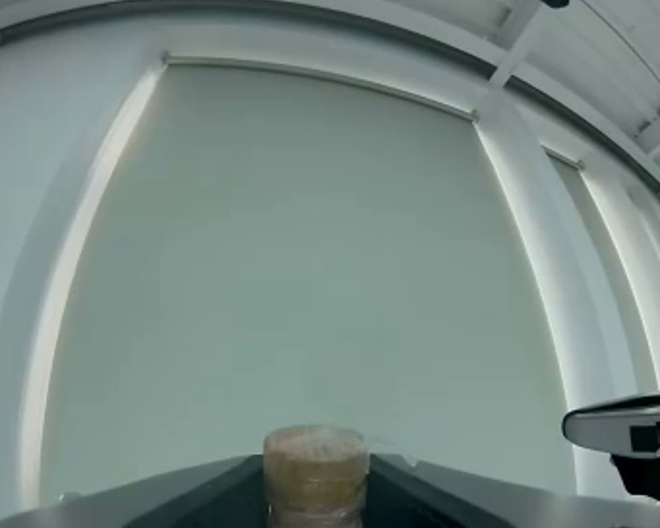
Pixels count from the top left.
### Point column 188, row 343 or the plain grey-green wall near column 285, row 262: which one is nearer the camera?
point column 188, row 343

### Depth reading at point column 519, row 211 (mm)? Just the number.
1171

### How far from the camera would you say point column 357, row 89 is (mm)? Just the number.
1317

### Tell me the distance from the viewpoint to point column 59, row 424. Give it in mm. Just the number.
418

